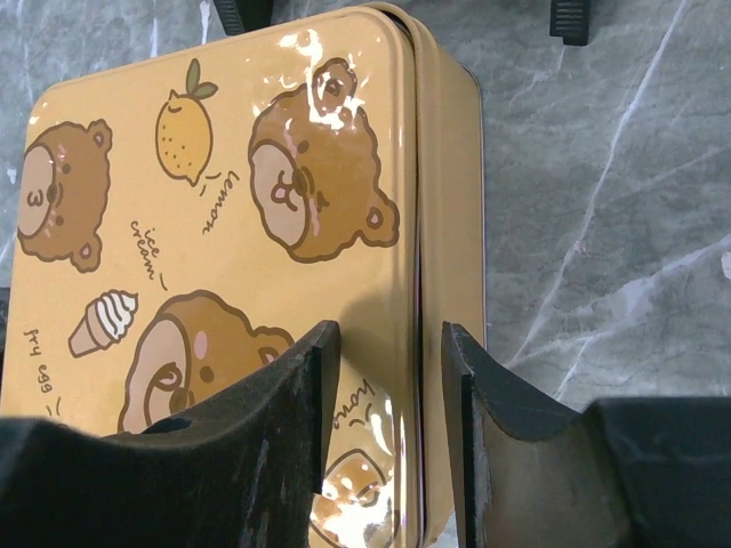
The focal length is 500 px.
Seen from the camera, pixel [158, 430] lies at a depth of eight centimetres.
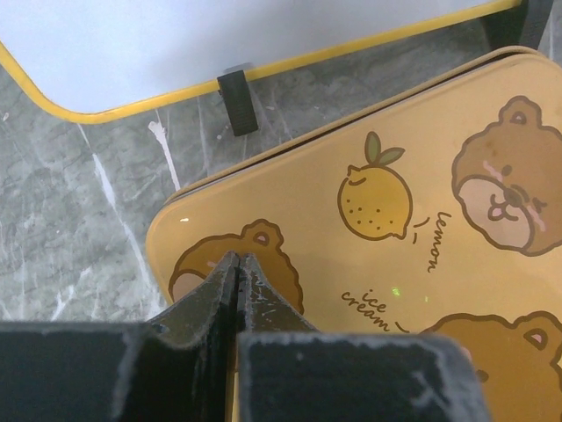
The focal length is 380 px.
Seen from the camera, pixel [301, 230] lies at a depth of fifteen centimetres.
